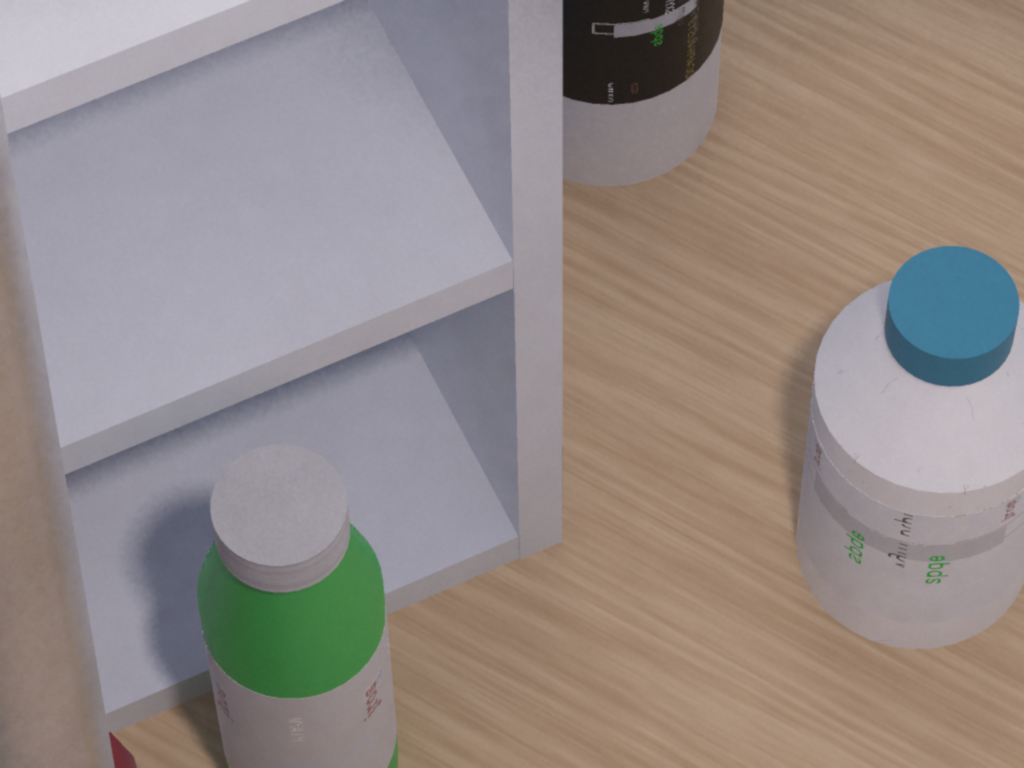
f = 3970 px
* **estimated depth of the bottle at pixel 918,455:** 0.922 m
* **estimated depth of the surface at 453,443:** 1.015 m
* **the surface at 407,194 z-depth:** 0.893 m
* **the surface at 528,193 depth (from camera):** 0.862 m
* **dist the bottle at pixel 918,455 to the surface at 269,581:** 0.159 m
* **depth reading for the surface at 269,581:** 0.867 m
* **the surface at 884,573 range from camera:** 0.967 m
